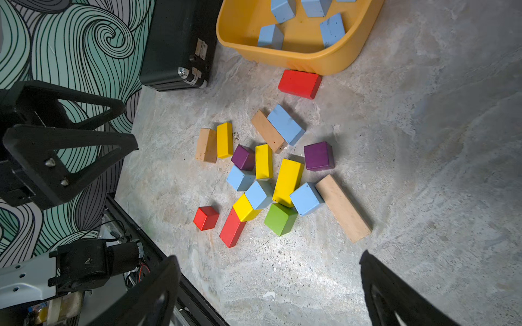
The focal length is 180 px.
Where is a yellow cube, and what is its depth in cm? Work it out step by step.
Location: (225, 145)
Edges: (224, 123), (225, 158)
Size in the image = sqrt((225 - 224)**2 + (158 - 123)**2) = 35 px
Actual size ~ 6.2 cm
Depth = focal length * actual size / size in the image = 180 * 6.2 / 35 = 31.9 cm
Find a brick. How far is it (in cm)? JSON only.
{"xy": [300, 83], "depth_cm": 27.1}
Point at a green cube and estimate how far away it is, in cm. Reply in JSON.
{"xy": [281, 216], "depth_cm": 24.2}
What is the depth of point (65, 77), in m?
0.51
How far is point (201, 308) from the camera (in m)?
0.34
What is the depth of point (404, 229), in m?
0.20
